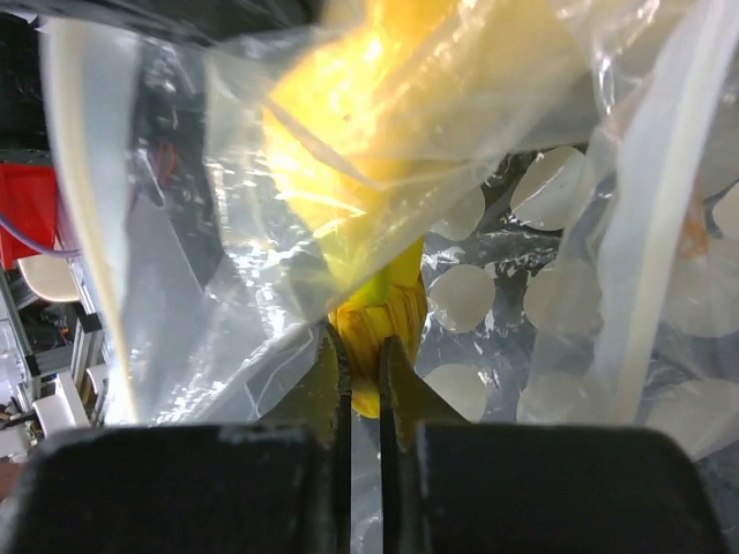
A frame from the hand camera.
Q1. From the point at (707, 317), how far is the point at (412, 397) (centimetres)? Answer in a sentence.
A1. The direct distance between the point at (707, 317) and the point at (412, 397) works out to 11.2 cm.

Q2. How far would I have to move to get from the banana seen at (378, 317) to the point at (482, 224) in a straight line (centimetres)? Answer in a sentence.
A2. The direct distance between the banana seen at (378, 317) and the point at (482, 224) works out to 7.8 cm.

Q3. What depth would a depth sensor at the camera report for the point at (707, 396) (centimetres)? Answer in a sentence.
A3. In this image, the depth of the point at (707, 396) is roughly 14.8 cm.

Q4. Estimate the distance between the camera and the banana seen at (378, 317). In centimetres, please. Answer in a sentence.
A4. The banana seen at (378, 317) lies at roughly 13.2 cm from the camera.

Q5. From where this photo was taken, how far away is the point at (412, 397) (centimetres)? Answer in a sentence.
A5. The z-distance from the camera to the point at (412, 397) is 9.0 cm.

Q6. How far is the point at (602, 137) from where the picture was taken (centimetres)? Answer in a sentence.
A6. Seen from the camera, the point at (602, 137) lies at a depth of 15.1 cm.

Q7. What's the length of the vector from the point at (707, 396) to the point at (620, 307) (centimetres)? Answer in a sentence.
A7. distance from the point at (707, 396) to the point at (620, 307) is roughly 3.9 cm

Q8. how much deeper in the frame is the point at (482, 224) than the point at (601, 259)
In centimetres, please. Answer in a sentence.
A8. Seen from the camera, the point at (482, 224) lies further off than the point at (601, 259) by about 2.7 cm.

